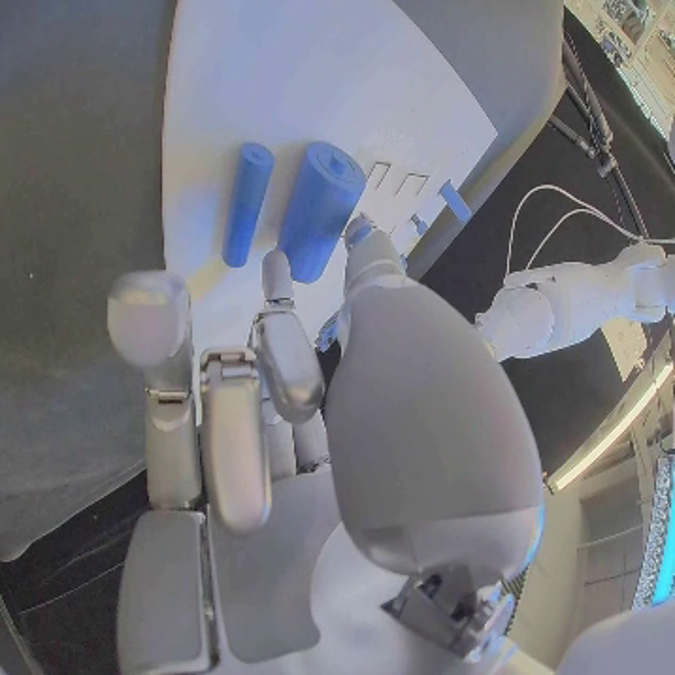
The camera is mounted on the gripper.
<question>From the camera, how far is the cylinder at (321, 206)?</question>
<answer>11 cm</answer>
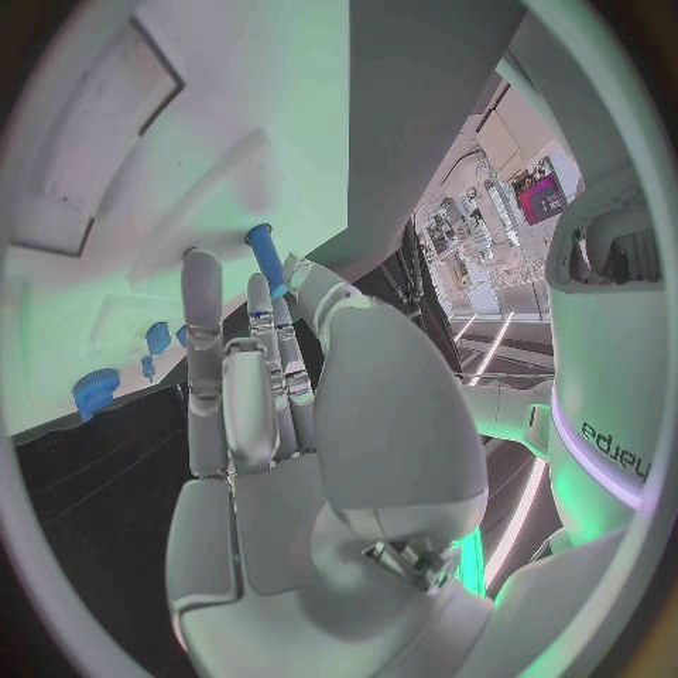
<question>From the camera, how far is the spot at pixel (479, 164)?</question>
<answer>135 cm</answer>
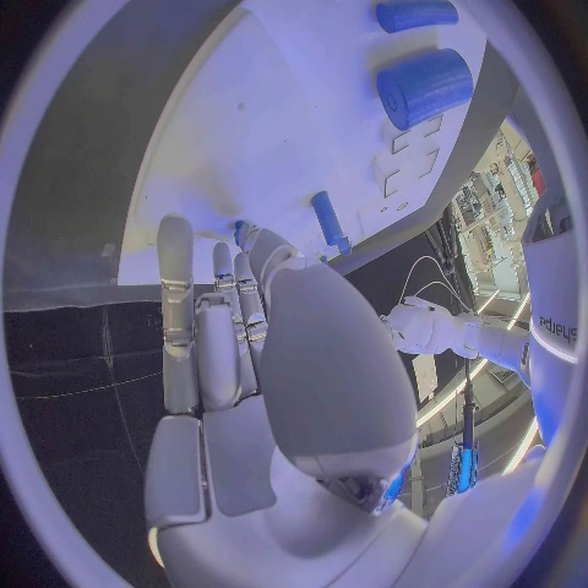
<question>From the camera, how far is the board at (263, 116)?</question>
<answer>7 cm</answer>
